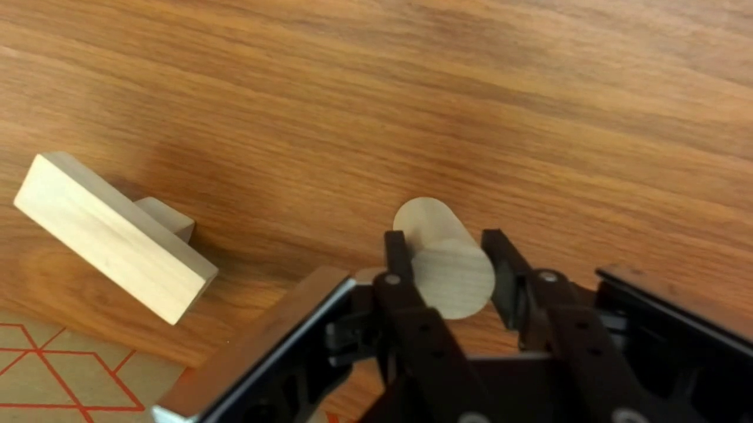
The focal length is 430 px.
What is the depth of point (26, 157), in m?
0.238
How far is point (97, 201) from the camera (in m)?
0.185
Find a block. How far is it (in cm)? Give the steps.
Pixel: (66, 197)
Edges: (29, 170), (197, 297)
Span in the image = √((197 − 29)² + (297 − 170)²) = 211 px
Physical span ≈ 9.1 cm
Distance = focal length × physical span / span in the image = 430 × 9.1 / 211 = 18.5 cm
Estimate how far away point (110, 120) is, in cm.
22.5
